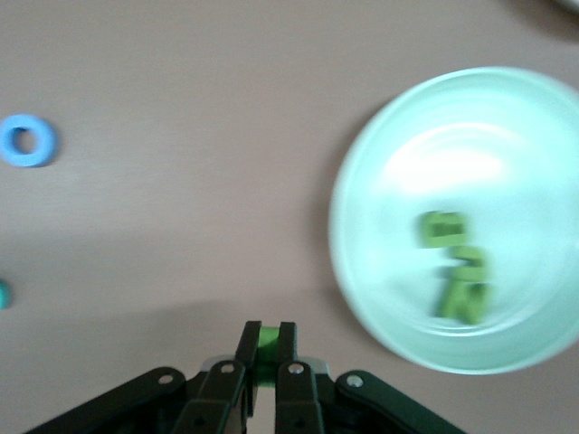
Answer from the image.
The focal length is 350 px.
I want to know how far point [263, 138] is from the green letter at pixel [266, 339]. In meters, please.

0.134 meters.

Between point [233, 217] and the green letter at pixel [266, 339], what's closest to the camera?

The green letter at pixel [266, 339].

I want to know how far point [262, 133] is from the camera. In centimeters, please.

22.8 centimeters.

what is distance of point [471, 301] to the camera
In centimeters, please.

23.3 centimeters.

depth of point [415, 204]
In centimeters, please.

23.0 centimeters.

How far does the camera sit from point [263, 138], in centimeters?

22.8 centimeters.

